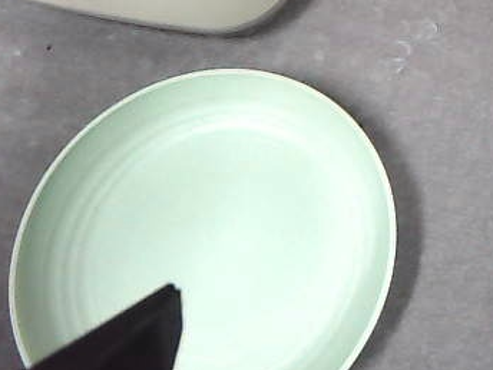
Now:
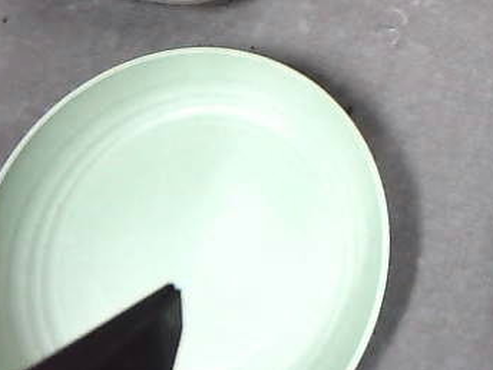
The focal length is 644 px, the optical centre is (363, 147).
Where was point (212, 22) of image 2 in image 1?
[237, 51]
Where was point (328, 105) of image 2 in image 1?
[343, 119]
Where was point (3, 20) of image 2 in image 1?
[47, 48]
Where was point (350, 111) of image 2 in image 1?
[361, 124]
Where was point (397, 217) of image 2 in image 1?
[402, 219]
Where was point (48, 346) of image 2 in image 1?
[77, 332]
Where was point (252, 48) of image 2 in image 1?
[275, 71]
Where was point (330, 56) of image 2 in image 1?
[342, 81]
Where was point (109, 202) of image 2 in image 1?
[141, 206]
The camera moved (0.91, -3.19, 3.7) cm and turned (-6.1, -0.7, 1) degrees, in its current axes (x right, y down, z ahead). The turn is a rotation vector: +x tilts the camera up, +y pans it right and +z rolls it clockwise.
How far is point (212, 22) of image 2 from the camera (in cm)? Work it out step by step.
Same point in image 1: (237, 51)
Lens distortion: small
Corrected for the turn = (237, 51) rotated by (6.1, 0.7, -1) degrees = (240, -18)
Parallax in y = -18 − 22 = -40 px
Pixels from centre = -18 − 147 = -165 px
Depth = (focal length × move down − pixels from centre × move ahead) / parallax = (644 × (-3.19) − (-165) × 3.7) / (-40) = (-2054.36 − (-610.5)) / (-40) = -1443.86 / (-40) = 36.1 cm
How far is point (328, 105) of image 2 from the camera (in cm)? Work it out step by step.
Same point in image 1: (343, 119)
Lens distortion: small
Corrected for the turn = (343, 119) rotated by (6.1, 0.7, -1) degrees = (350, 50)
Parallax in y = 50 − 105 = -55 px
Pixels from centre = 50 − 147 = -97 px
Depth = (focal length × move down − pixels from centre × move ahead) / parallax = (644 × (-3.19) − (-97) × 3.7) / (-55) = (-2054.36 − (-358.9)) / (-55) = -1695.46 / (-55) = 30.8 cm
